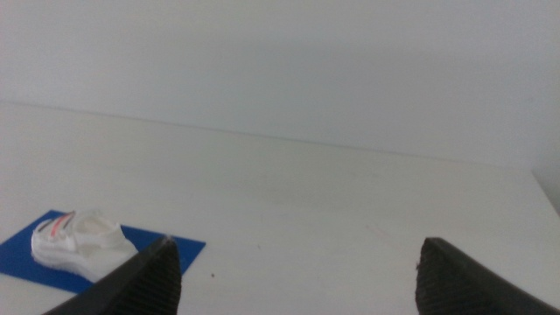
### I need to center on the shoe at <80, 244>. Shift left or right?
Left, I think.

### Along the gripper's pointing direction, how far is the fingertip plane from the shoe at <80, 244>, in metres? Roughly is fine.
Approximately 0.21 m.

